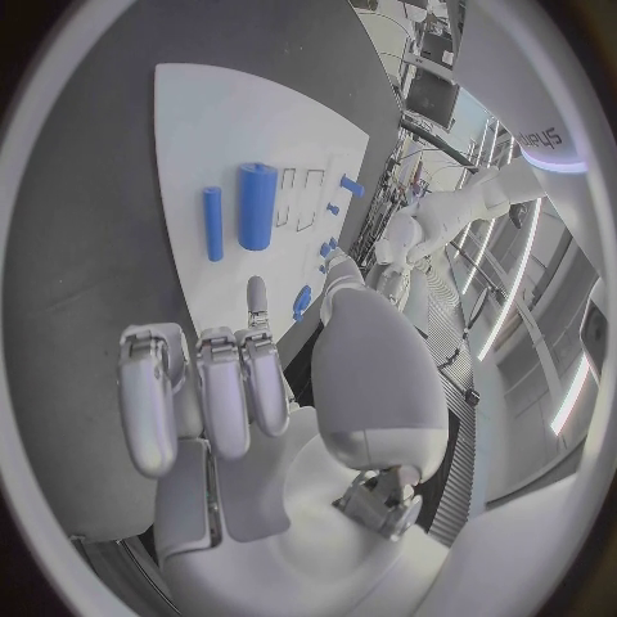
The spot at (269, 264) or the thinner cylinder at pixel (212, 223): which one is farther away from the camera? The spot at (269, 264), by depth.
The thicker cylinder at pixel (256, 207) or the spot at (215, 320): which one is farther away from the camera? The spot at (215, 320), by depth.
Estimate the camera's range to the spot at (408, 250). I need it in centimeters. About 35.8 cm.
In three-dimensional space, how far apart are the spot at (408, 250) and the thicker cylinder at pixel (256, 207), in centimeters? Roughly 36.8 cm.
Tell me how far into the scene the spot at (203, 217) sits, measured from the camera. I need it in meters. I'd estimate 0.123 m.
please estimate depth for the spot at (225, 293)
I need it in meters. Roughly 0.191 m.
